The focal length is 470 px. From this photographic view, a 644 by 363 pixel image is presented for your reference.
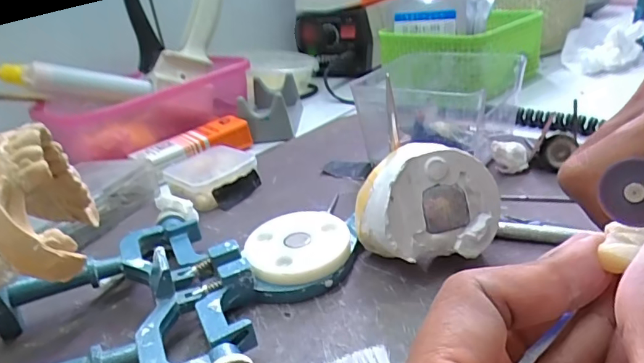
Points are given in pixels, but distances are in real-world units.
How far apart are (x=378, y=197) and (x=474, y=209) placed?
47 millimetres

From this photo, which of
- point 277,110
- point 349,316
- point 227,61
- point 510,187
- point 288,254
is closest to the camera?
point 349,316

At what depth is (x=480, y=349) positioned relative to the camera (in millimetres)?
107

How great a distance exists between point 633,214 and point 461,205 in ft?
0.324

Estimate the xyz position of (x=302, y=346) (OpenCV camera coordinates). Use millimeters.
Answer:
(-8, 70, 201)

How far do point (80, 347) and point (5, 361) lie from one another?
34 mm

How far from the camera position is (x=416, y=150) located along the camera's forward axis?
0.239m

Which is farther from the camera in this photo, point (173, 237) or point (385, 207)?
point (173, 237)

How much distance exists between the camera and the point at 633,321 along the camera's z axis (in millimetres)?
101

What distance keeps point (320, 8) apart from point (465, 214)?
43.3cm

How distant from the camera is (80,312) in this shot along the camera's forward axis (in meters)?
0.241

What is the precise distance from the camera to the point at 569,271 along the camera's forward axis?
0.117 metres

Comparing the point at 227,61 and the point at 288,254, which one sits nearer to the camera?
the point at 288,254

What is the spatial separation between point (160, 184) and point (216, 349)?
8.18 inches

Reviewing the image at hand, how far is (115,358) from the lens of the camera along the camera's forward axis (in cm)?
18.1

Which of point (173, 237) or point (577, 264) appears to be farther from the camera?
point (173, 237)

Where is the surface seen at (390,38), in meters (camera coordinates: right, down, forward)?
(0.070, -0.145, 0.477)

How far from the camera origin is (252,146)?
0.424m

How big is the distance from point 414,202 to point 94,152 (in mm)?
285

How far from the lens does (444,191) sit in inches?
8.71

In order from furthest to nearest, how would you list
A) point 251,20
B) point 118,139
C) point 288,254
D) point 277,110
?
point 251,20
point 277,110
point 118,139
point 288,254

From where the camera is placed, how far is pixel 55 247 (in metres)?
0.156

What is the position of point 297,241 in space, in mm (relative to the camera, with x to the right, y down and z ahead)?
(-13, 32, 246)
